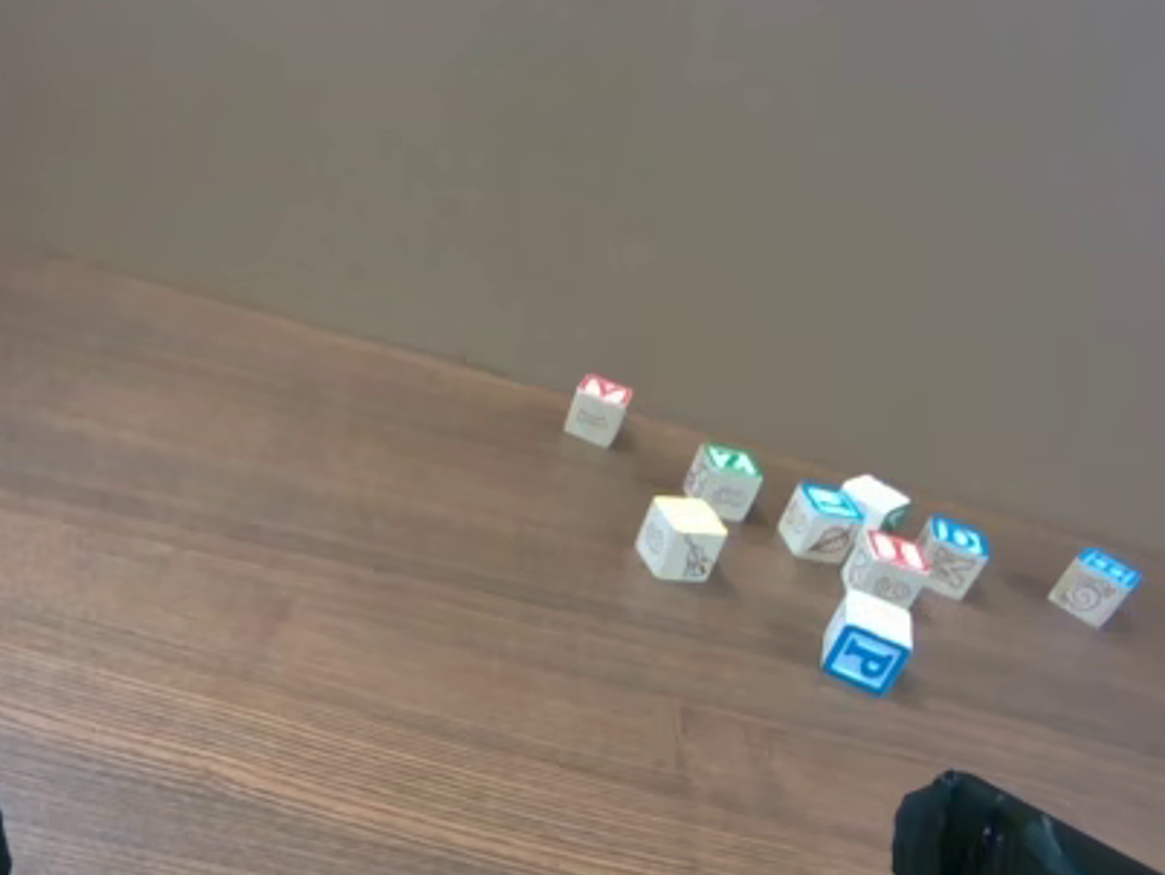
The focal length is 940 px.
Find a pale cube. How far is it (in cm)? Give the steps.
Pixel: (682, 531)
Endpoints: (667, 576), (695, 500)
Size in the image = sqrt((695 - 667)^2 + (576 - 500)^2) = 81 px
Real size: about 4.1 cm
Distance = focal length * real size / size in the image = 940 * 4.1 / 81 = 47.6 cm
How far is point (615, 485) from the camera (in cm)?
53.9
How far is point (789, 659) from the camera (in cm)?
43.3
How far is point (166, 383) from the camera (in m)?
0.515
